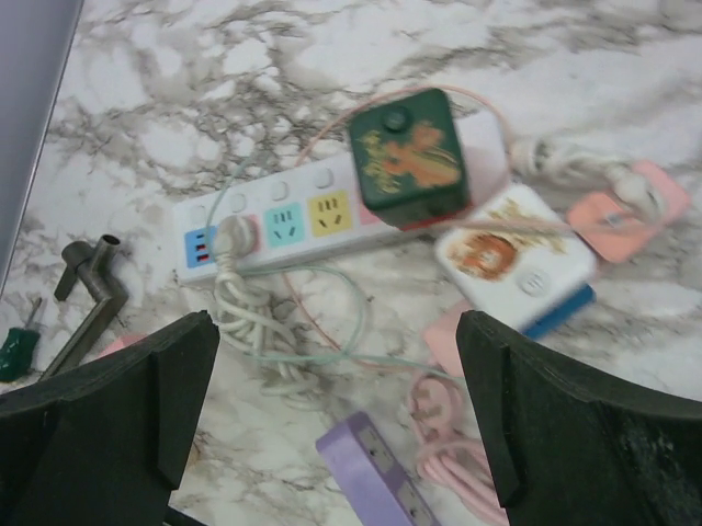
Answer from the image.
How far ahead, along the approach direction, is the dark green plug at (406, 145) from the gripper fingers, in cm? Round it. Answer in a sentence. In the gripper's forward direction, the gap from the tips to the dark green plug at (406, 145) measures 11 cm.
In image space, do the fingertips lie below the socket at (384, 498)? No.
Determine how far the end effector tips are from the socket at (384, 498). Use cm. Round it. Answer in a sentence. The straight-line distance between the gripper tips and the socket at (384, 498) is 21 cm.
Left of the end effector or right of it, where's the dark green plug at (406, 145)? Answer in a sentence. With the gripper as reference, the dark green plug at (406, 145) sits to the right.
